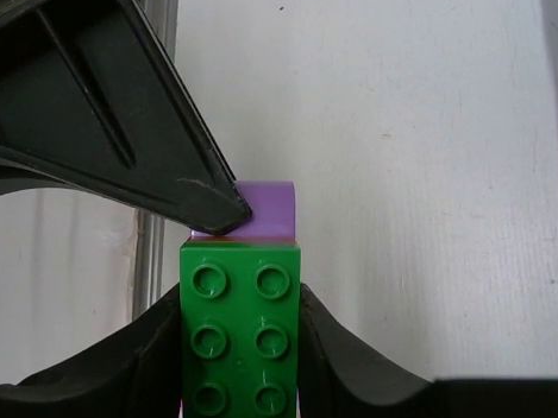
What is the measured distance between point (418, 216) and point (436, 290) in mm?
49

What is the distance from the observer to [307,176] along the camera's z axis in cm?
35.7

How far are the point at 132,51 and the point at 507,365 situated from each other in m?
0.252

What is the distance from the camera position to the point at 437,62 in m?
0.330

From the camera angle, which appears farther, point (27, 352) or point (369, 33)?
point (27, 352)

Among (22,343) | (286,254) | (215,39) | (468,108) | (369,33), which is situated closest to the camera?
(286,254)

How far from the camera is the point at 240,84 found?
0.414 m

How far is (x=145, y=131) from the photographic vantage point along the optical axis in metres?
0.136

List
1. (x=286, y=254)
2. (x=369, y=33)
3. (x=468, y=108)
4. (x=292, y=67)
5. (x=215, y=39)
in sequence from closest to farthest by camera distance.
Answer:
(x=286, y=254) → (x=468, y=108) → (x=369, y=33) → (x=292, y=67) → (x=215, y=39)

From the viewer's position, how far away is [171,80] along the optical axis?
13.5cm

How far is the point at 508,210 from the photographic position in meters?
0.283

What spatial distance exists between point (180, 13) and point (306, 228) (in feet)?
0.904

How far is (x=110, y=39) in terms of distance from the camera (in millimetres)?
138

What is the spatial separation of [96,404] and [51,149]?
9.8 centimetres

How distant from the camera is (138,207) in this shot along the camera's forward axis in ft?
0.441

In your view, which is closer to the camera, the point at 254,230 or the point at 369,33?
the point at 254,230

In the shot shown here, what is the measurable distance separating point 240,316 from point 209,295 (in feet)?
0.033

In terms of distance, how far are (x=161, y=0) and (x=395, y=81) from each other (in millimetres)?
288

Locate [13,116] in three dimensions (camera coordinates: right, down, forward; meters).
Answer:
(-0.079, -0.028, 0.138)

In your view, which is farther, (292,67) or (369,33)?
(292,67)

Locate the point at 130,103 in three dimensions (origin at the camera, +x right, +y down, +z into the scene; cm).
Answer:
(-4.3, -3.1, 13.7)

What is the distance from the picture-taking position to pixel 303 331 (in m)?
0.109

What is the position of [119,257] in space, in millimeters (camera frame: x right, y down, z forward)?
(-150, 45, 432)
